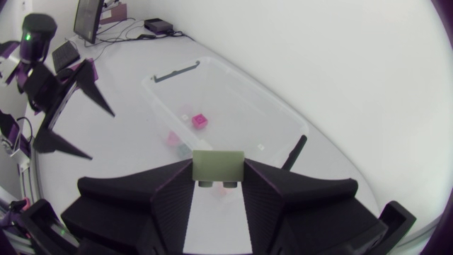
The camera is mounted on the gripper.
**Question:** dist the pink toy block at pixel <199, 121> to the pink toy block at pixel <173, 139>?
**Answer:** 0.085 metres.

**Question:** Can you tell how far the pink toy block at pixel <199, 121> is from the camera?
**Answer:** 0.427 metres.

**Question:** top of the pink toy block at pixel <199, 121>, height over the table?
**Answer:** 0.023 metres.

